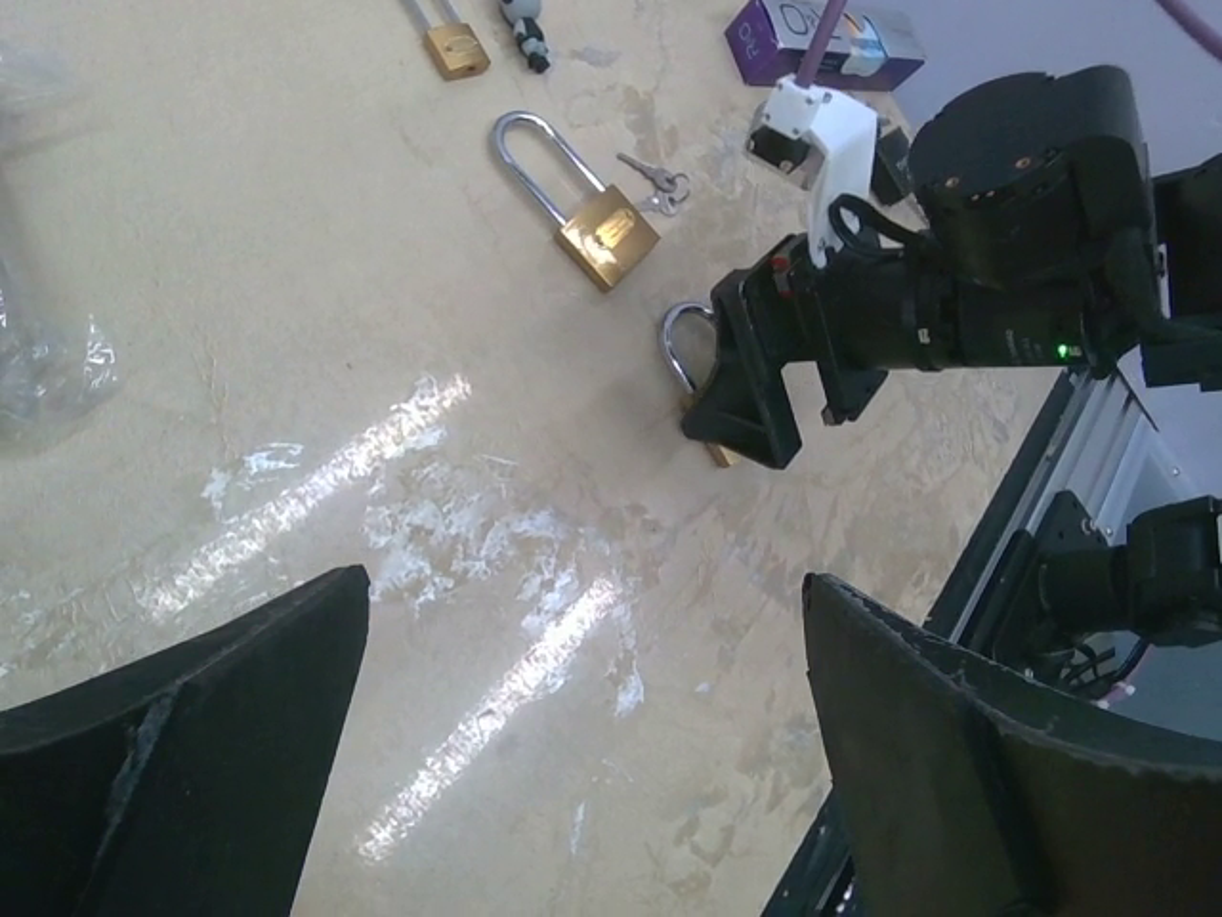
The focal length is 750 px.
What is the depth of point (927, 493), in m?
0.56
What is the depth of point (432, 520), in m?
0.36
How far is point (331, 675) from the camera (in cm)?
12.8
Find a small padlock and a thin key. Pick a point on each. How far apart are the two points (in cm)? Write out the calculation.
Small padlock: at (608, 237), depth ≈ 44.2 cm
Thin key: at (663, 180), depth ≈ 49.2 cm
Offset in the image plane ≈ 6.4 cm
Depth offset = 49.2 - 44.2 = 5.0 cm
Straight-line distance = √(offset in the image plane² + depth offset²) = √(6.4² + 5.0²) = 8.1 cm
